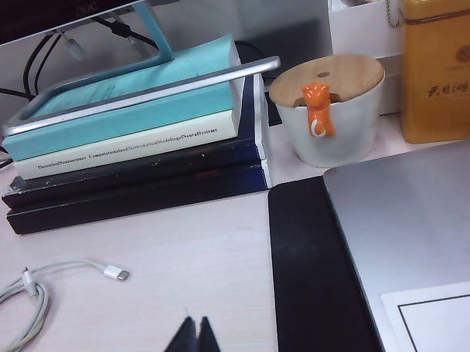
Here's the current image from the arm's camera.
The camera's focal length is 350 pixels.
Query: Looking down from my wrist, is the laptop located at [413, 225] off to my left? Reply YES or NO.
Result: NO
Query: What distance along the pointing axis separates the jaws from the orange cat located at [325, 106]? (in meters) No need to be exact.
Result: 0.22 m
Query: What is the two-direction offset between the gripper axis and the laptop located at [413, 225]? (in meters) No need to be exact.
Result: 0.13 m right / 0.06 m down
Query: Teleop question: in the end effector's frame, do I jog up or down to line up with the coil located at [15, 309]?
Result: down
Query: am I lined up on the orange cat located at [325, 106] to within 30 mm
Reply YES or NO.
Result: NO
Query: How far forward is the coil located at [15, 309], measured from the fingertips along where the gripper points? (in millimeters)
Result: 135 mm
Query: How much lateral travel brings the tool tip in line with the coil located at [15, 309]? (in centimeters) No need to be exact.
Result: 18 cm left
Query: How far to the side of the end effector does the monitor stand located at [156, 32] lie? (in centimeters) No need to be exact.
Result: 9 cm left
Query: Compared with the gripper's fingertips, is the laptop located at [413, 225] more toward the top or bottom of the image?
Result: top
